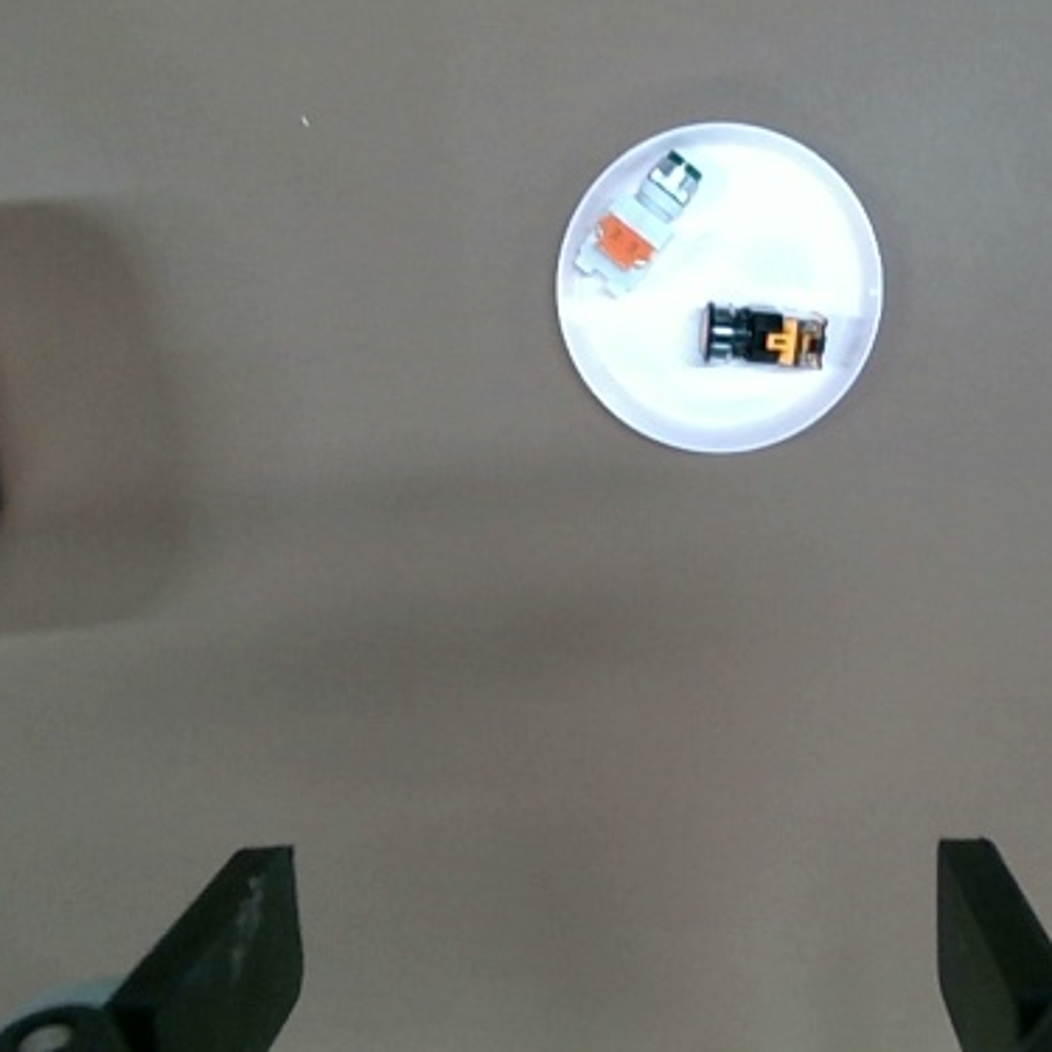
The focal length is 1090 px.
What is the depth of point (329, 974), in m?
0.71
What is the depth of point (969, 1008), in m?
0.13
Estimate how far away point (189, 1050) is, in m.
0.12
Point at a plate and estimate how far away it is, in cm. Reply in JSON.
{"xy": [772, 231], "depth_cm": 62.4}
